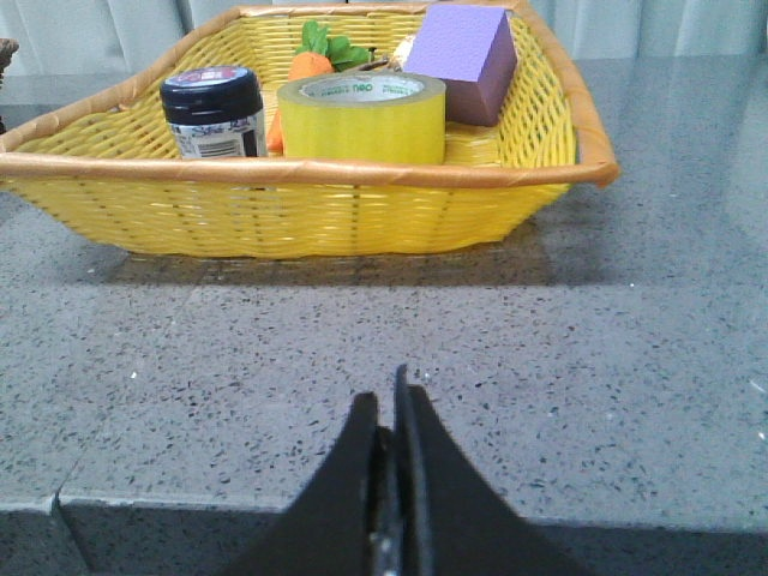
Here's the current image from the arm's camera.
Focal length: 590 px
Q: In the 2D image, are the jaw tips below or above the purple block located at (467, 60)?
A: below
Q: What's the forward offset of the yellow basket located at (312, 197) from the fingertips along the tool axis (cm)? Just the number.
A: 15.3
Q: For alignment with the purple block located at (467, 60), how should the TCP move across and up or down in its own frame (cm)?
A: right 5.5, up 6.5
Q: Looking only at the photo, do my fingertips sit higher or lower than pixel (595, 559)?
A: higher
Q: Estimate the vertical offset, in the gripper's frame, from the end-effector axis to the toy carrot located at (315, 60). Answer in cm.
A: up 6.4
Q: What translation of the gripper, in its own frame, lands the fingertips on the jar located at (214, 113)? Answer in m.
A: left 0.083, up 0.043, forward 0.192
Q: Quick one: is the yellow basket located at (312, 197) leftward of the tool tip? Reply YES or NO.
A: YES
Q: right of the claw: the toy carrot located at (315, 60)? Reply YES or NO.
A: NO
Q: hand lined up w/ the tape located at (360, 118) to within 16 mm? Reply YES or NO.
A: NO
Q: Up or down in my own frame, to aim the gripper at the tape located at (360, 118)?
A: up
